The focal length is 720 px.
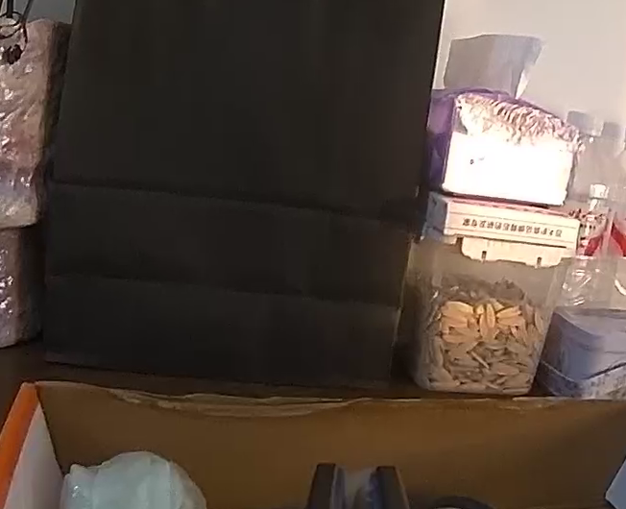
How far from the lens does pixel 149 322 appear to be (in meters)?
0.50

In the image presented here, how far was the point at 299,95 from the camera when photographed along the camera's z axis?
0.48 meters

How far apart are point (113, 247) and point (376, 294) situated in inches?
7.41

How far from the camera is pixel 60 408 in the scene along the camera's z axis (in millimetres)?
299

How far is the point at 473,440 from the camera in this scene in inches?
13.55

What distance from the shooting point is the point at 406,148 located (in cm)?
48.4

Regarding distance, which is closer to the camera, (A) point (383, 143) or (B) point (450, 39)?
(A) point (383, 143)

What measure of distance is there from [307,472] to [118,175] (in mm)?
255

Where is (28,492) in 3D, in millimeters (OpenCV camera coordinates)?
(-109, 88, 247)

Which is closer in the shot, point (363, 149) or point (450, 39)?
point (363, 149)

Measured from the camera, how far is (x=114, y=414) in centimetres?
30.4

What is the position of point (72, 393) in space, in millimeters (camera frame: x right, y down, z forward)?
(-106, 59, 299)

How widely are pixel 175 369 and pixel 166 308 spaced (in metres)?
0.04

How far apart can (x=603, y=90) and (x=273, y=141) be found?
0.33 metres

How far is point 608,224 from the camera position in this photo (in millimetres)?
595

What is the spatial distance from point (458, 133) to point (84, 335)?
297mm

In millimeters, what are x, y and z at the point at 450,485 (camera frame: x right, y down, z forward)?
(69, 117, 347)

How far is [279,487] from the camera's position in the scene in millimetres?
327

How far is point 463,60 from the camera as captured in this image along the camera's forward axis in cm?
56.1

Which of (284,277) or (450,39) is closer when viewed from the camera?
(284,277)

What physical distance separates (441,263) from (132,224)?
21.8 centimetres

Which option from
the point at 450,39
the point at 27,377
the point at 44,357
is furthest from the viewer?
the point at 450,39

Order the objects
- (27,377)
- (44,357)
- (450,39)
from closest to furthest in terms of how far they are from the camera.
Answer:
1. (27,377)
2. (44,357)
3. (450,39)
